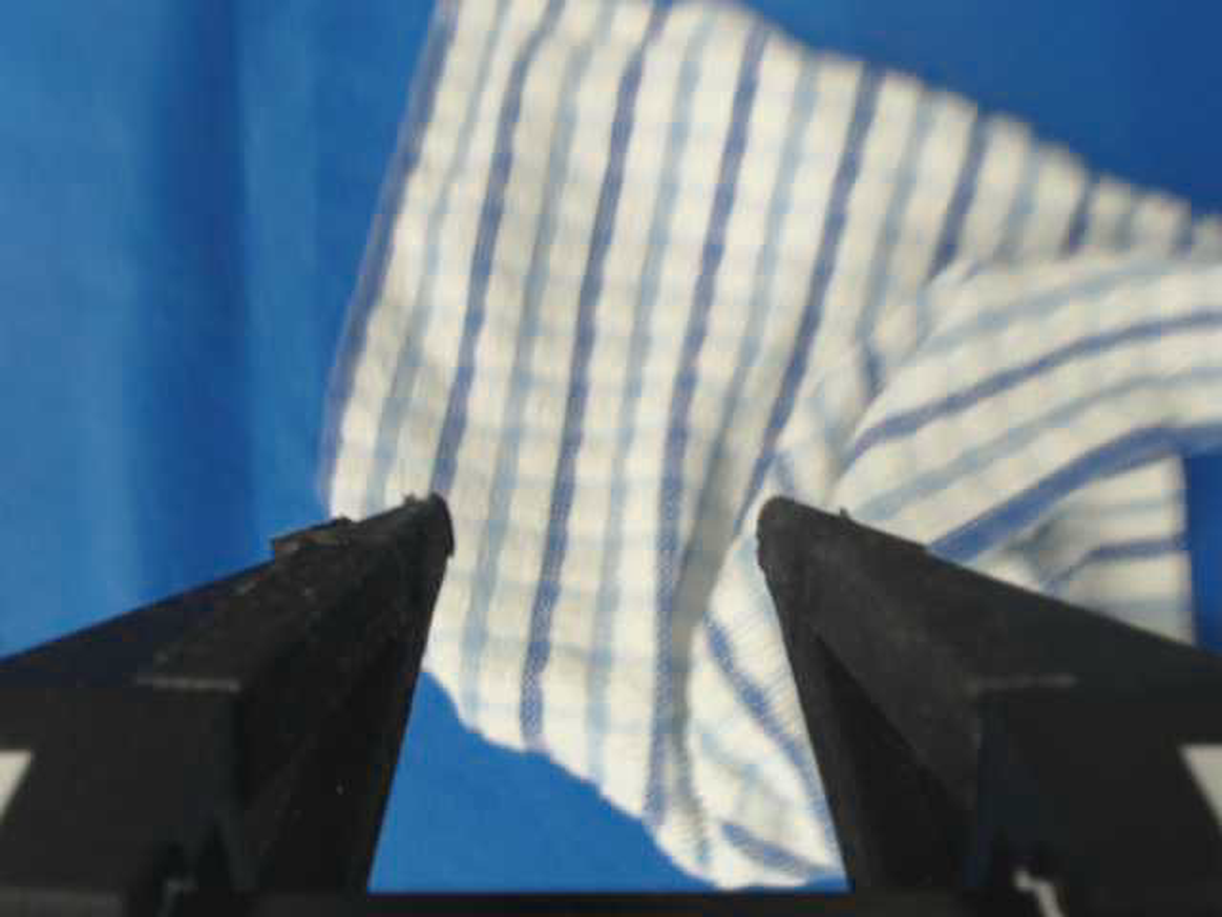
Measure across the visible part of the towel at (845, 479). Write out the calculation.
True size ≈ 19.7 cm
Opposite edges: (344, 336), (1188, 577)
Size in pixels = √((1188 − 344)² + (577 − 336)²) = 878 px
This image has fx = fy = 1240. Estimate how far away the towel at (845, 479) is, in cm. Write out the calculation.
Depth = focal length × true size / size in pixels = 1240 × 19.7 / 878 = 27.8 cm
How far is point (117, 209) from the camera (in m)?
0.295
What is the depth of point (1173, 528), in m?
0.273
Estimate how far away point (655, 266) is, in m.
0.291
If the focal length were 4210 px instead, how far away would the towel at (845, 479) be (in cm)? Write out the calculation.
Depth = focal length × true size / size in pixels = 4210 × 19.7 / 878 = 94.5 cm
